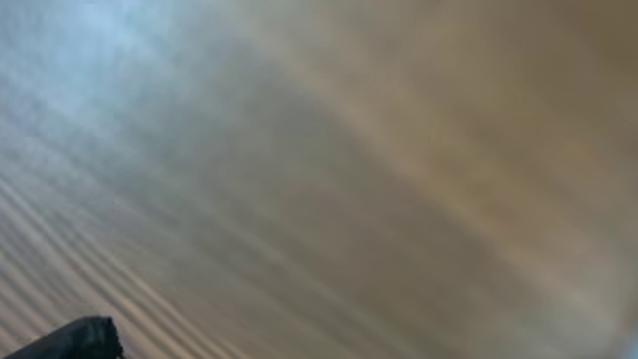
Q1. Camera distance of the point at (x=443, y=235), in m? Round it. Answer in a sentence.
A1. Looking through the camera, the point at (x=443, y=235) is about 0.36 m away.

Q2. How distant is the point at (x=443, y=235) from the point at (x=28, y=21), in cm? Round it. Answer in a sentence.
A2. Going straight from the point at (x=28, y=21) to the point at (x=443, y=235) covers 23 cm.

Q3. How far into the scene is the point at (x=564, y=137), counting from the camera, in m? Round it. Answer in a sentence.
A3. The point at (x=564, y=137) is at a depth of 0.37 m.

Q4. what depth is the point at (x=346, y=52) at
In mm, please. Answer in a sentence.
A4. Relative to the camera, the point at (x=346, y=52) sits at a depth of 363 mm.

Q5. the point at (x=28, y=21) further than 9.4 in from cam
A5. Yes.

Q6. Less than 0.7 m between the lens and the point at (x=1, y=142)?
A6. Yes.

